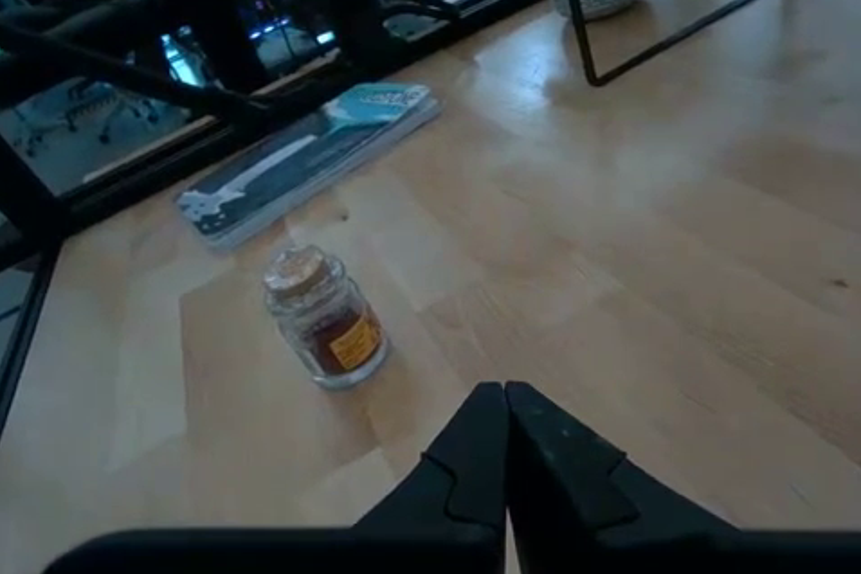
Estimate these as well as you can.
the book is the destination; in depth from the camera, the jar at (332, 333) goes farther
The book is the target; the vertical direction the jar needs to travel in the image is up.
